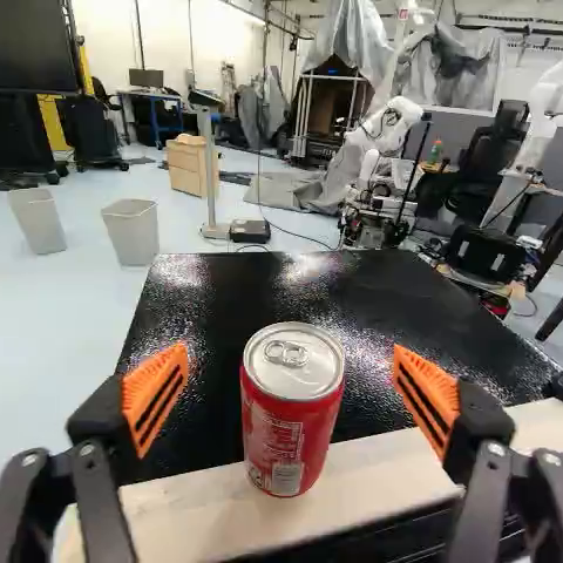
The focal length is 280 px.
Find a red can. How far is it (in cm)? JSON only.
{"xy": [293, 360], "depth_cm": 14.4}
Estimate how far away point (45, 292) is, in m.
1.586
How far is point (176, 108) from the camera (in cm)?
575.8
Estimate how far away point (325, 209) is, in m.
3.133
